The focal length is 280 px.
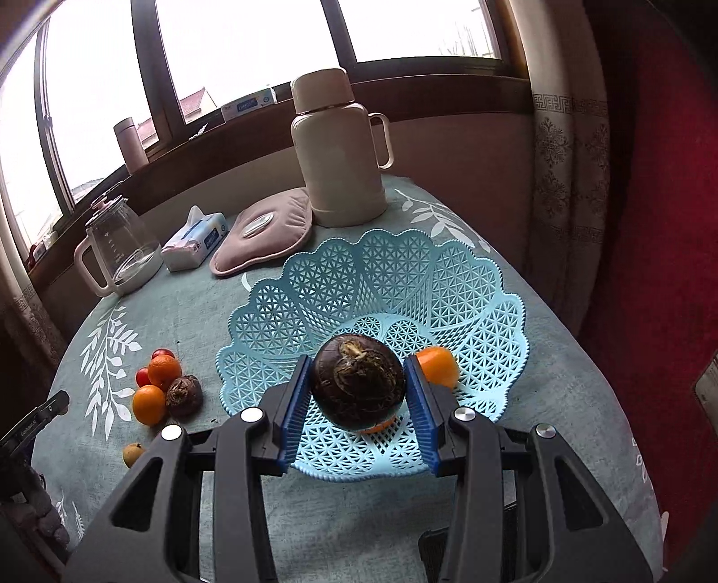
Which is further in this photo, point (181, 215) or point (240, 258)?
point (181, 215)

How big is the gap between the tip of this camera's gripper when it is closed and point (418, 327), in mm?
118

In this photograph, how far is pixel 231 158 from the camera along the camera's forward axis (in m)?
0.55

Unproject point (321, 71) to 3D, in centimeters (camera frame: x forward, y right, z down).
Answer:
(28.8, -4.8, -30.9)

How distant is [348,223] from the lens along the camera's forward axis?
41.1cm

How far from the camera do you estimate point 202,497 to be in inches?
5.61

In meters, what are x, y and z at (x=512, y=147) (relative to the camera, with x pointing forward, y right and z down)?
(0.639, 0.463, -0.436)

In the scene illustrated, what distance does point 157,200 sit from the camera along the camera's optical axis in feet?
1.82

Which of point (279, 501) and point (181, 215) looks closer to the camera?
point (279, 501)

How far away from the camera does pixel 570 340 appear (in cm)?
17.7

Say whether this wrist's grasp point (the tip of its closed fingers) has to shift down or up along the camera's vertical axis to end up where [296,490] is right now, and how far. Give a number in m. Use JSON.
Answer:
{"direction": "down", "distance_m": 0.093}

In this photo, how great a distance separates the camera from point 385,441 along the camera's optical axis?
0.15 meters

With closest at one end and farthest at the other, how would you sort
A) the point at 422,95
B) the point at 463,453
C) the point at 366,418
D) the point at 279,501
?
1. the point at 463,453
2. the point at 366,418
3. the point at 279,501
4. the point at 422,95

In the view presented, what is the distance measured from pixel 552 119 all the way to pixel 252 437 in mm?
872

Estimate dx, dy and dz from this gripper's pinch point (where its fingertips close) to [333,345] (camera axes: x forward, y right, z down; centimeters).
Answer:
(-1.4, -1.1, -1.5)

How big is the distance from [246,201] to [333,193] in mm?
336

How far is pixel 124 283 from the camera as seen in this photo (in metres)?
0.43

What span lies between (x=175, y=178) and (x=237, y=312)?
22.39 inches

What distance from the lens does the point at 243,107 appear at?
48.6 centimetres

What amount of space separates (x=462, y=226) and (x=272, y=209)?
29.3 cm

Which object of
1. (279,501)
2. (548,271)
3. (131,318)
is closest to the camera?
(279,501)

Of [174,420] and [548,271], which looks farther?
[548,271]

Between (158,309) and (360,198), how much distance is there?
361 mm

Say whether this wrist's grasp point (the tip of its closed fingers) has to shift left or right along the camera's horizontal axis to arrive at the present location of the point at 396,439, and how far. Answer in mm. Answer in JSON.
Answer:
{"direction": "right", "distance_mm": 24}

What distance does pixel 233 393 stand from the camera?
15.9cm

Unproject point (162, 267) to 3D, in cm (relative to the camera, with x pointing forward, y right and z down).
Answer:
(49.9, -42.6, -6.0)

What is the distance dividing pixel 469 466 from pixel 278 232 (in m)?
0.36
